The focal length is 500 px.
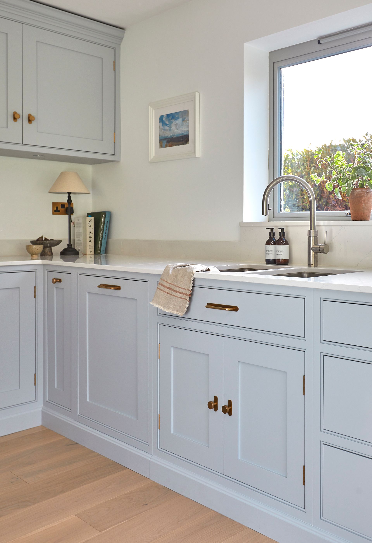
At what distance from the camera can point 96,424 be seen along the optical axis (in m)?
2.39

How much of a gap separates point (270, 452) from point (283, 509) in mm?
180

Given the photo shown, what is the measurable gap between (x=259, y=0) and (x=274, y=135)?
0.63 meters

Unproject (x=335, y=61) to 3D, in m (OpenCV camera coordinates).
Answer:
(0.70, -0.99, 2.36)

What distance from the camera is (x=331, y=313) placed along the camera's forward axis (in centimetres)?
147

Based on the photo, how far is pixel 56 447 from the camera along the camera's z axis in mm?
2443

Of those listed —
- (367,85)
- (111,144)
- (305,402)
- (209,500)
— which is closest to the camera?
(305,402)

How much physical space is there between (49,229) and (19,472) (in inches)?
63.7

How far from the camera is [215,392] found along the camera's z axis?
5.99ft

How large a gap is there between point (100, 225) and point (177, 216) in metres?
0.64

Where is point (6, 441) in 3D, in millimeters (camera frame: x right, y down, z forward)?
(-895, 846, 2504)

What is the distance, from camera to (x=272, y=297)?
1622 mm

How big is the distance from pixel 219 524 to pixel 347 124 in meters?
1.78

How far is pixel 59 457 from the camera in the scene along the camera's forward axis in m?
2.33

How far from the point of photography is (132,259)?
2734 millimetres

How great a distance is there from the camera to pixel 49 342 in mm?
2693

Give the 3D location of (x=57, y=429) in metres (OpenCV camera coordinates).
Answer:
(-0.68, 0.83, 2.63)

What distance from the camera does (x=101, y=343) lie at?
235cm

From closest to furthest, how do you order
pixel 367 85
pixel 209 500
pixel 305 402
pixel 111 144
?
1. pixel 305 402
2. pixel 209 500
3. pixel 367 85
4. pixel 111 144

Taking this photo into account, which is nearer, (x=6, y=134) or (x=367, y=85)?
(x=367, y=85)

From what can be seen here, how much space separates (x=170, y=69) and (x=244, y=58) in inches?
21.8

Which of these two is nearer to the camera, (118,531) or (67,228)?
(118,531)

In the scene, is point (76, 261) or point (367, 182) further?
point (76, 261)
